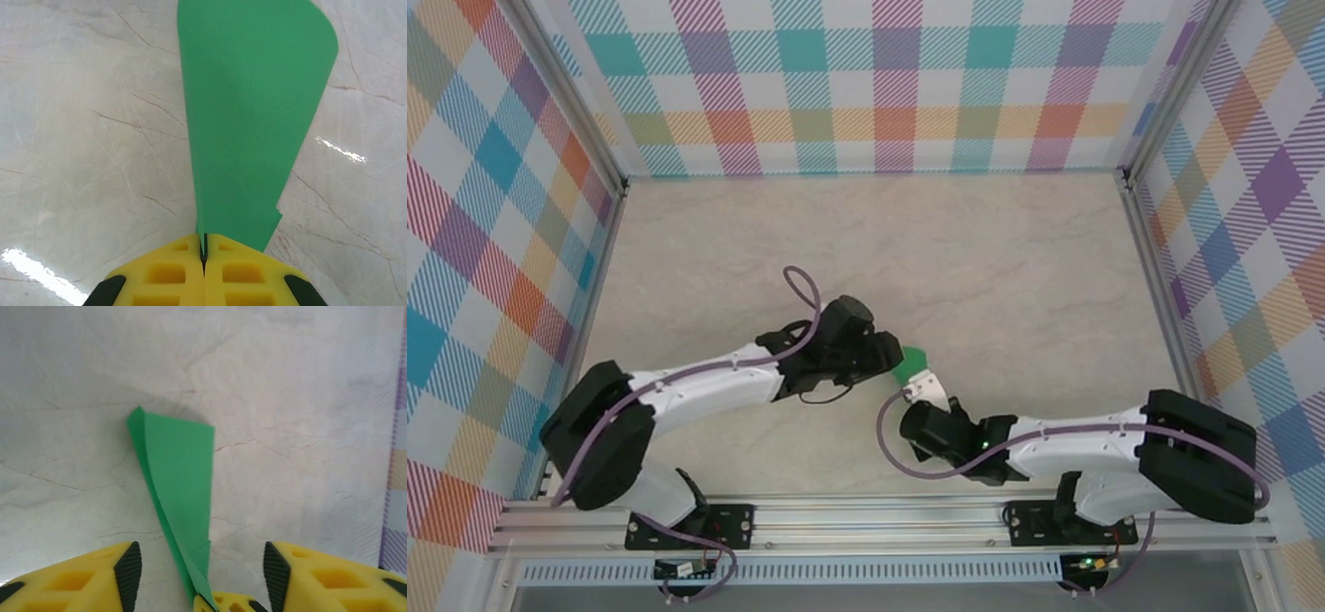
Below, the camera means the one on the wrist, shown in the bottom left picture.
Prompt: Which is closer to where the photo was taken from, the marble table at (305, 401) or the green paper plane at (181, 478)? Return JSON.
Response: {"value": "green paper plane"}

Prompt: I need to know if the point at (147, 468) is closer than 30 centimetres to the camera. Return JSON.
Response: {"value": true}

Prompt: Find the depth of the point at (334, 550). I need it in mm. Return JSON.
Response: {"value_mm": 372}

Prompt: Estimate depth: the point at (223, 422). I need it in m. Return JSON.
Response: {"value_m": 0.218}

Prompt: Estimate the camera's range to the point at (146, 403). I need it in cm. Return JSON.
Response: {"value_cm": 17.3}

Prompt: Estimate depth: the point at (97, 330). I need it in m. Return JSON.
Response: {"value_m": 0.150}

